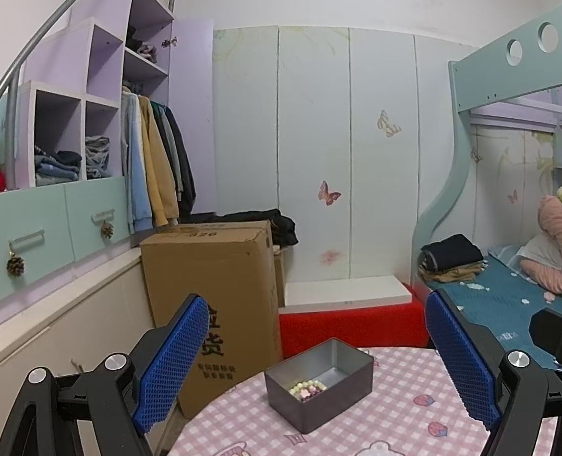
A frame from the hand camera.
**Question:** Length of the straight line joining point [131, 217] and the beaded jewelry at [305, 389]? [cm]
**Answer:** 98.0 centimetres

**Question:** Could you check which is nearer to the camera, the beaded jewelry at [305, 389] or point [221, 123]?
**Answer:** The beaded jewelry at [305, 389]

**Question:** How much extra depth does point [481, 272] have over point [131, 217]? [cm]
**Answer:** 34.9 centimetres

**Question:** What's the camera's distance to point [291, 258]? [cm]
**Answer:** 176.9 centimetres

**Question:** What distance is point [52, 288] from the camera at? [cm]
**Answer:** 71.1 centimetres

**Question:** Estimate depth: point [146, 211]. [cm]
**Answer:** 115.0 centimetres

